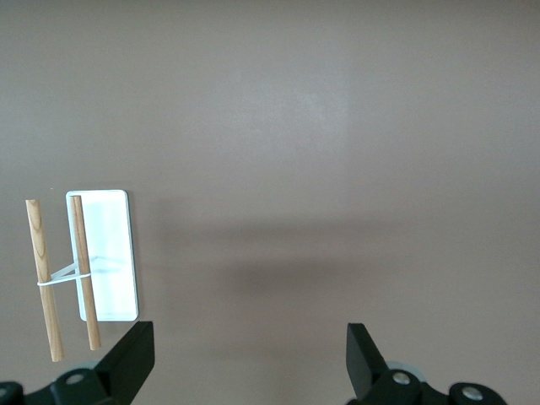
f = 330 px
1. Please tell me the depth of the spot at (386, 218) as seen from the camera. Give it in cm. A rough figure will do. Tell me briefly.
About 55 centimeters from the camera.
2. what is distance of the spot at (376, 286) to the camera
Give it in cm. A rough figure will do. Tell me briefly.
Close to 57 centimeters.
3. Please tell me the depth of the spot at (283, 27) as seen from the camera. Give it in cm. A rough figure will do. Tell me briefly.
Maybe 51 centimeters.
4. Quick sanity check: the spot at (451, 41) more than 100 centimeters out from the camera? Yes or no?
No
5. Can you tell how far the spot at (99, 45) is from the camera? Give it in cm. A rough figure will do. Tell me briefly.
Depth: 53 centimeters.
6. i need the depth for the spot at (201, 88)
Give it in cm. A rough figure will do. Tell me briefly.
Looks like 53 centimeters.
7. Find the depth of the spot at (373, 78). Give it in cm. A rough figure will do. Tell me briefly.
I'd say 52 centimeters.
